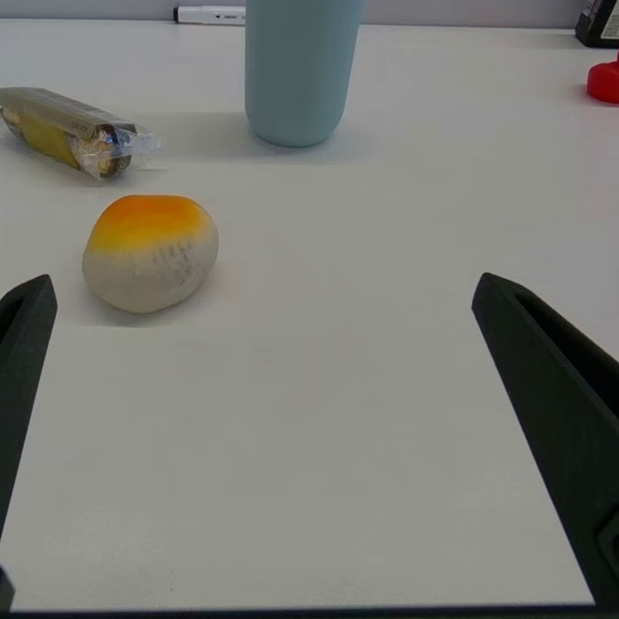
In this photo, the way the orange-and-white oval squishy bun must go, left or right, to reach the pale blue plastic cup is right.
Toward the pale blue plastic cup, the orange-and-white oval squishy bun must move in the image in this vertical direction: up.
